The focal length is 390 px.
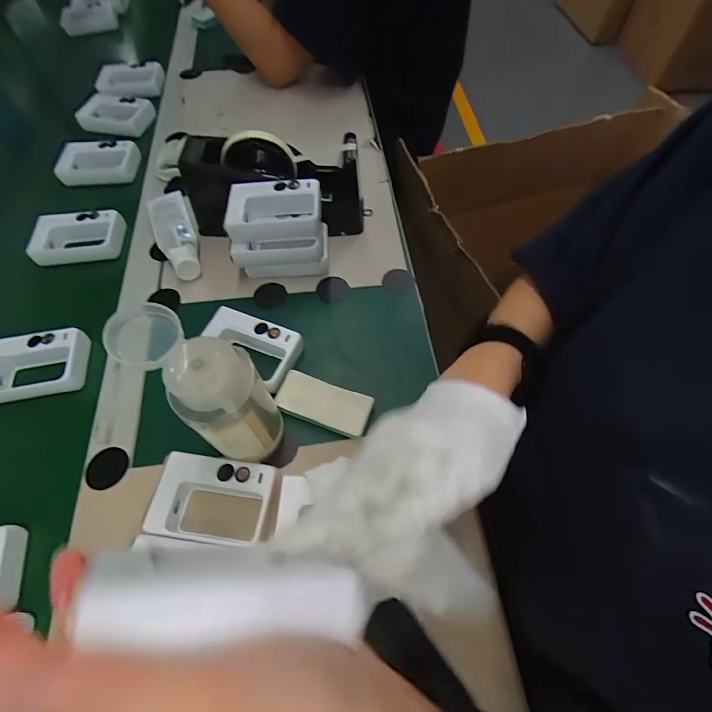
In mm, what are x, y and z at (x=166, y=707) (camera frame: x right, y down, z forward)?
(-51, 94, 104)

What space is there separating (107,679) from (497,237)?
1.047 meters

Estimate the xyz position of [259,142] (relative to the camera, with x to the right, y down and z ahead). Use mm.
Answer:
(-104, -229, 417)

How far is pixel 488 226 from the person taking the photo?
950 mm

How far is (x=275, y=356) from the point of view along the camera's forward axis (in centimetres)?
40.7

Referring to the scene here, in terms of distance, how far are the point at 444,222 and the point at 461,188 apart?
28.3 centimetres

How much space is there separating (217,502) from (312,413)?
0.113 meters

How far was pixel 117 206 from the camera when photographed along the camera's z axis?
0.570 metres

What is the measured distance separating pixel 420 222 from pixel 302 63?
12.73 inches

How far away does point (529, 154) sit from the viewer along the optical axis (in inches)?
29.28

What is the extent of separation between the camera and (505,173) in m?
0.781

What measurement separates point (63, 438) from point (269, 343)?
0.237 metres

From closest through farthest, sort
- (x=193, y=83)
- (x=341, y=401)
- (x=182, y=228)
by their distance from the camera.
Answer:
(x=341, y=401) → (x=182, y=228) → (x=193, y=83)

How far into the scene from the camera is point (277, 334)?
0.391 m

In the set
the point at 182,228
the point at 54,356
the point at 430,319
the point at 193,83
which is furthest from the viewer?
the point at 193,83

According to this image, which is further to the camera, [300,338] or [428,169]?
[428,169]

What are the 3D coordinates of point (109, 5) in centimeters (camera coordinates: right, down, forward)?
(-51.7, -73.5, 81.3)

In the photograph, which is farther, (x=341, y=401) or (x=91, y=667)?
(x=341, y=401)

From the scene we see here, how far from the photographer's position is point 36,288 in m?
0.475

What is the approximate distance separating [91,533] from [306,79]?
70.5 cm

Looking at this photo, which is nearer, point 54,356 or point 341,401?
point 341,401

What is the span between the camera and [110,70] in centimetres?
66.3

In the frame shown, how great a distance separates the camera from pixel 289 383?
367 mm
